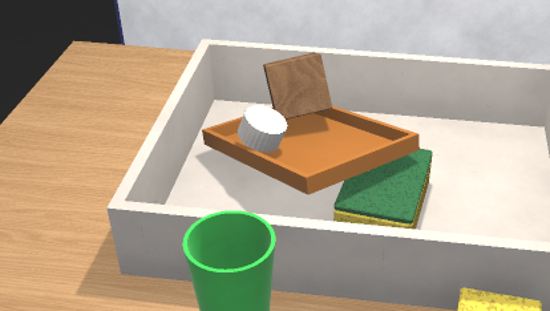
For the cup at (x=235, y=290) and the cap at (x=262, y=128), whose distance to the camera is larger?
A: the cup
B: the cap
B
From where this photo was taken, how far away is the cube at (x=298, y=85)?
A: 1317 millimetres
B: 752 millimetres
B
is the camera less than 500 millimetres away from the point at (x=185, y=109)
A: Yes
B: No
B
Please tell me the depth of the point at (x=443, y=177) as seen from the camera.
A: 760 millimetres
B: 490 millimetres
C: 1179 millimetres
A
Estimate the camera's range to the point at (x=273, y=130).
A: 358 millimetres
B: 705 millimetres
B
